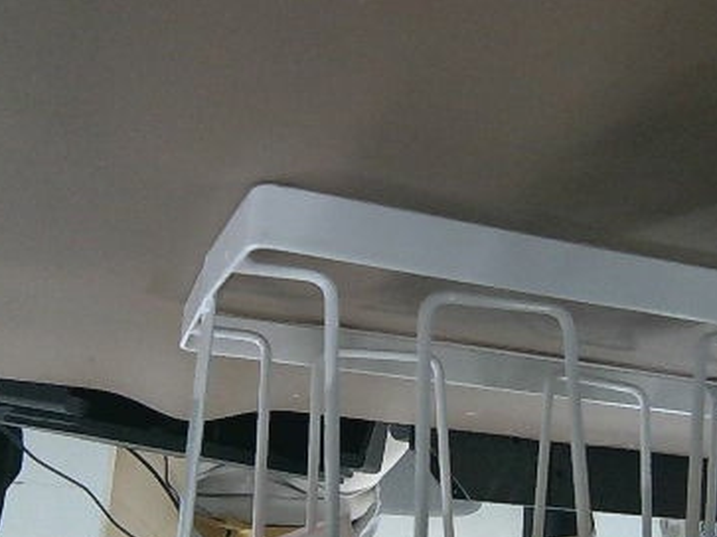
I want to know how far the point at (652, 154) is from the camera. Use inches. 6.7 in from the camera.
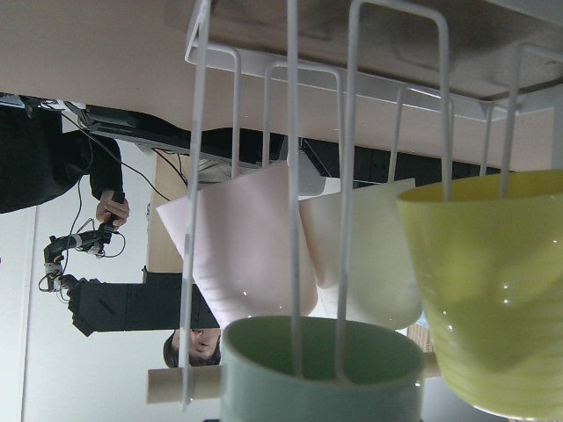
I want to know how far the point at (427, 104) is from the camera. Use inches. 11.4 in from the camera.
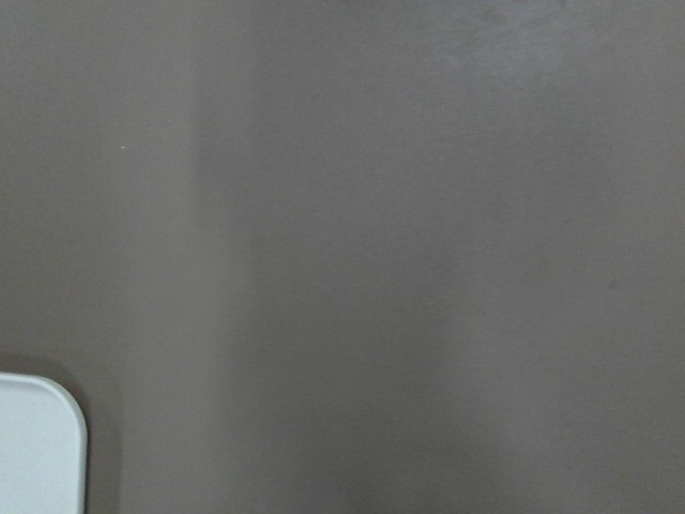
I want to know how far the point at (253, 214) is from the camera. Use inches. 11.2 in from the camera.
